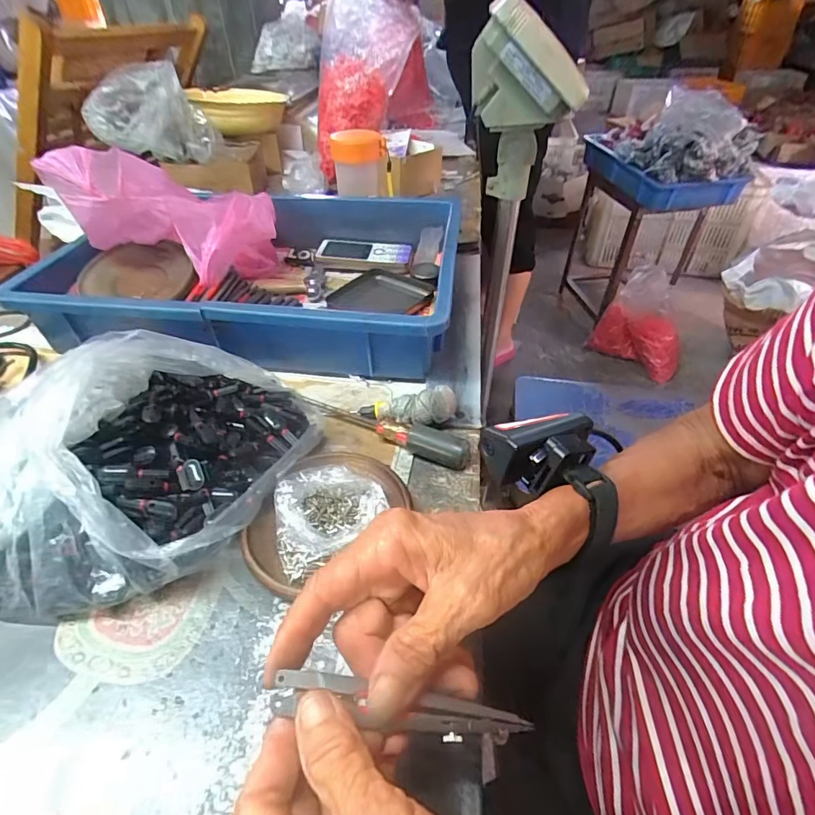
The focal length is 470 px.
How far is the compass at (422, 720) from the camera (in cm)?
18.7
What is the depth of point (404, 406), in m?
0.40
